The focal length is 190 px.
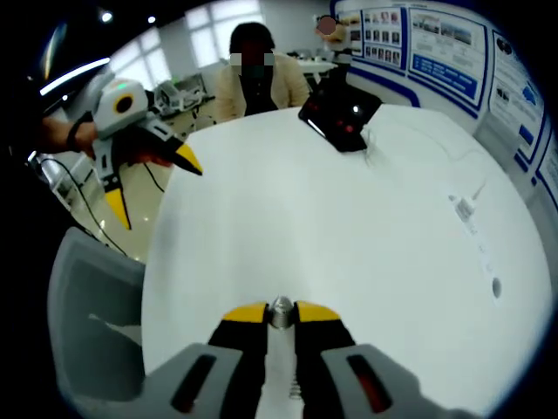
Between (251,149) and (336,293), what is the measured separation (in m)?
0.344

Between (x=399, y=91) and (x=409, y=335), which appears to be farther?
(x=399, y=91)

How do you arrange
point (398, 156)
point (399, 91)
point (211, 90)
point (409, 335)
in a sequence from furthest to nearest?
point (211, 90)
point (399, 91)
point (398, 156)
point (409, 335)

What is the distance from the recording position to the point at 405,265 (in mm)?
201

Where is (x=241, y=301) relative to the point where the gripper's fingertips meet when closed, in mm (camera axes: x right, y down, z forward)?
(-53, 43, 78)

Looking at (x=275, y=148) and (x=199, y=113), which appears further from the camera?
(x=199, y=113)

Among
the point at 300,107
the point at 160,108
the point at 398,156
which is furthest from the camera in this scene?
the point at 160,108

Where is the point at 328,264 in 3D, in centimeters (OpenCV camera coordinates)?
(5.8, 6.1, 22.0)

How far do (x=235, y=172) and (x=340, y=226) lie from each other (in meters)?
0.227

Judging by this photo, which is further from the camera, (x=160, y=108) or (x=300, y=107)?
(x=160, y=108)

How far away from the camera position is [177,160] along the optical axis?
199mm

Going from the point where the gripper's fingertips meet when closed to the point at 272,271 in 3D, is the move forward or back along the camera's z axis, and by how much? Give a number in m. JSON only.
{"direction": "forward", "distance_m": 0.098}

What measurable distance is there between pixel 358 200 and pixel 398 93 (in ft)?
9.453

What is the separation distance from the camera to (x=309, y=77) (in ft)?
4.865

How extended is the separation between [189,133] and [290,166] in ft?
9.008

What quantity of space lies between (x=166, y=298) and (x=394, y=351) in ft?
1.012

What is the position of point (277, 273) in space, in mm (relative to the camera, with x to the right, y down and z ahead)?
(-5, 72, 221)

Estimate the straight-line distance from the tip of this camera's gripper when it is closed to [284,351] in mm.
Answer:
95

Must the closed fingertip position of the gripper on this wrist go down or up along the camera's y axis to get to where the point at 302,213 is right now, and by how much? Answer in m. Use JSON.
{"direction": "up", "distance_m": 0.066}

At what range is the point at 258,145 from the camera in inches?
16.00

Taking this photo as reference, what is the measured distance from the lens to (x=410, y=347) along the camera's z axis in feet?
0.442

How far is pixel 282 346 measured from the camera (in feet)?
0.545

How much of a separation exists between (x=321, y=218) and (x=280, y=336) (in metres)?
0.169

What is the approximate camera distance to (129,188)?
1892 mm

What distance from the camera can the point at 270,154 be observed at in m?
0.374

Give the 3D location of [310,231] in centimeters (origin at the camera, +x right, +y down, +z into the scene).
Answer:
(4.0, 2.2, 25.2)

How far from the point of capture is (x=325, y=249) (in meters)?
0.234
